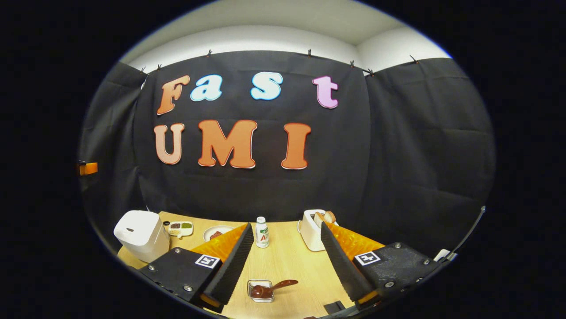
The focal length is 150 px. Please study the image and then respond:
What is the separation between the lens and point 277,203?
0.886 metres

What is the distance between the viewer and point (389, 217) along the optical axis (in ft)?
2.190

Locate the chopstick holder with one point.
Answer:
[260,297]

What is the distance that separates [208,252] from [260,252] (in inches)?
23.08

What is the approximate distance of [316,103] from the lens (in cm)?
85.8

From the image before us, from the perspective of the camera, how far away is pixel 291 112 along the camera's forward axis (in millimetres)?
834

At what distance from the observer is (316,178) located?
2.999 feet

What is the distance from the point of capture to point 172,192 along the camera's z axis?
776 mm

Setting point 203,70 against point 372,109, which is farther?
point 372,109

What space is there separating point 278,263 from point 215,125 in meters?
0.878

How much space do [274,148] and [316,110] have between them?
39.4 centimetres

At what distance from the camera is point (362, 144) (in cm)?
94.1

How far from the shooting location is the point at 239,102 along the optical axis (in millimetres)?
770

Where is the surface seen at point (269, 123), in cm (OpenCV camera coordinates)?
(-8.5, -26.4, 81.5)

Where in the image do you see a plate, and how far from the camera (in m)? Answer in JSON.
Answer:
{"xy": [213, 230], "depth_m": 0.635}

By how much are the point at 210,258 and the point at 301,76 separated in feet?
3.524

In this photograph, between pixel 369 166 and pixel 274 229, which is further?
pixel 369 166

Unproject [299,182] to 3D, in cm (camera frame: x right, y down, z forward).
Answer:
(9.8, 14.2, 89.5)

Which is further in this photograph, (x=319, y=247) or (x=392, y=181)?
(x=392, y=181)
